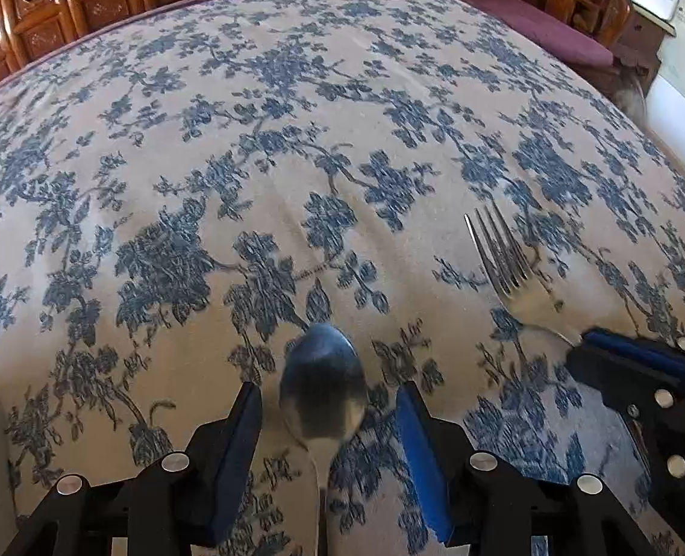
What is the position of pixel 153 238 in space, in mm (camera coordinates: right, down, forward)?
(-91, -20, 162)

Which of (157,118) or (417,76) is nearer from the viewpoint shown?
(157,118)

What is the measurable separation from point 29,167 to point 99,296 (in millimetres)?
168

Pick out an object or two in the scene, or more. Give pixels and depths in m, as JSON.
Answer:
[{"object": "spoon", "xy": [325, 396], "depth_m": 0.120}]

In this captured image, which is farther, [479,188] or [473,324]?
[479,188]

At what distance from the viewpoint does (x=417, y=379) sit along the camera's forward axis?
0.432ft

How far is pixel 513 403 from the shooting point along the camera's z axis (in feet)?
0.42

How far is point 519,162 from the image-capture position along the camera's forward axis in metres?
0.20

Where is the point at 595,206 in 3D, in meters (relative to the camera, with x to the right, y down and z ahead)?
(0.159, -0.047, 0.191)

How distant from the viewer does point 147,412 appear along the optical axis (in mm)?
119

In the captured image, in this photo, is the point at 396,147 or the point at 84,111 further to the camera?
the point at 84,111

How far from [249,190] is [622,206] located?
0.23m

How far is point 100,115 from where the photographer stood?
228 mm

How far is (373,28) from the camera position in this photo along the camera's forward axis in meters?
0.32

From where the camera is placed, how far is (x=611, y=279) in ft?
0.53

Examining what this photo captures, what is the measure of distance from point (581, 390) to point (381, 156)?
155mm

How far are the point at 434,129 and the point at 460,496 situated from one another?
0.675 ft

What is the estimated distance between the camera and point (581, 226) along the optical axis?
18.0 centimetres
